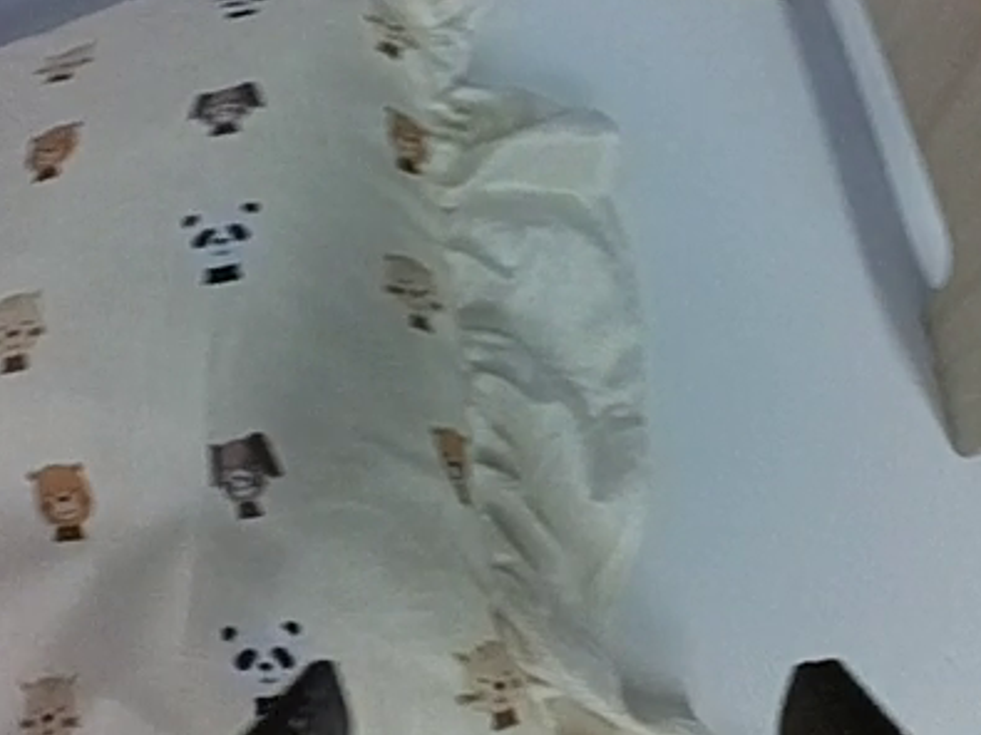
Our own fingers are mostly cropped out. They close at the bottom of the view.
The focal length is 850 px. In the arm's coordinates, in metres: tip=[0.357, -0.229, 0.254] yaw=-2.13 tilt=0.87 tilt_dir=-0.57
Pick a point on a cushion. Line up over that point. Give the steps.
Cushion: at (535, 438)
Spot straight below the gripper: (574, 664)
Offset right in the picture ≈ -0.016 m
Offset up in the picture ≈ 0.087 m
Picture right, in the arm's axes = (cos(yaw), sin(yaw)) = (cos(-2.13), sin(-2.13)) = (-0.531, -0.848)
Picture up, in the arm's axes = (-sin(yaw), cos(yaw)) = (0.848, -0.531)
Move = offset right × picture right + offset up × picture up = -0.016 × (-0.531, -0.848) + 0.087 × (0.848, -0.531) = (0.082, -0.033) m
Goal = tip + move = (0.357, -0.229) + (0.082, -0.033) = (0.439, -0.262) m
Distance to move = √(0.082² + (-0.033)²) = 0.088 m
Lined up before the move (within 0.02 m)? 0.088 ≥ 0.02, so no
